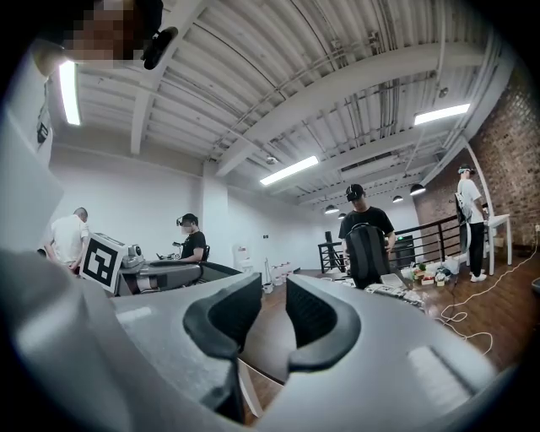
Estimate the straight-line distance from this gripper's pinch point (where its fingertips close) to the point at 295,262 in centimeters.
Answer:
458.0

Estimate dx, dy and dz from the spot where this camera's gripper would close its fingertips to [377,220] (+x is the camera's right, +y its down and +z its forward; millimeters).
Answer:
(969, 22, 876)

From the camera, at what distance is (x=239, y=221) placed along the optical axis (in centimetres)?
298.2

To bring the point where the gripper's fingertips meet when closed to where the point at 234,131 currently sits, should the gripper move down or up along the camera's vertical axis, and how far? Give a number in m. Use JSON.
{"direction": "up", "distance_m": 1.195}

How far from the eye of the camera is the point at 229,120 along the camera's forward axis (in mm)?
1633

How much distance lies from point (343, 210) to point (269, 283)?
13.724 feet

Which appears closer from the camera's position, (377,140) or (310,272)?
(377,140)

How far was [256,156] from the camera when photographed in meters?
2.581

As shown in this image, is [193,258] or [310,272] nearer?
[193,258]

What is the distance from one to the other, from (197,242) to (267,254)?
7.703 feet

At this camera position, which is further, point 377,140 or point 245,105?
point 377,140

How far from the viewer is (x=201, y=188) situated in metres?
2.356

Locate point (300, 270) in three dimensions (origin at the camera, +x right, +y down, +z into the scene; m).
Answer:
(1.005, 2.125, 4.374)

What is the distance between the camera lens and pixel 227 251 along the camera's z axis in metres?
2.371

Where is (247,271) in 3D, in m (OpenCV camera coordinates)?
(-0.529, 1.207, 2.446)

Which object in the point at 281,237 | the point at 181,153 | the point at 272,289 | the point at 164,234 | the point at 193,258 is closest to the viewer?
the point at 193,258

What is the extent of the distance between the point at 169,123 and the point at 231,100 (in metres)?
1.067

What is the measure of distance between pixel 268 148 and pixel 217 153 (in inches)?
40.84

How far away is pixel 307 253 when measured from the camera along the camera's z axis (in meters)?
4.977

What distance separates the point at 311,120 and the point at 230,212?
2460 mm

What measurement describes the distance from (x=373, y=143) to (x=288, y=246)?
3728mm

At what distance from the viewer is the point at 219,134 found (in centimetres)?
188.1

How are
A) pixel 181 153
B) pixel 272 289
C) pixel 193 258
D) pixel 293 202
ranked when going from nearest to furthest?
1. pixel 193 258
2. pixel 181 153
3. pixel 272 289
4. pixel 293 202

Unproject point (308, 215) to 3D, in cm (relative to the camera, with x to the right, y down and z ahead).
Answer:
(154.4, 13.1, 549.0)

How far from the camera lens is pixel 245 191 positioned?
10.713 ft

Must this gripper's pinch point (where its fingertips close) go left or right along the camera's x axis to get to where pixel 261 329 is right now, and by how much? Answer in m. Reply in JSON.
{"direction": "left", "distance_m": 0.055}

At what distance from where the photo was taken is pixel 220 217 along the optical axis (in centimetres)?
238.4
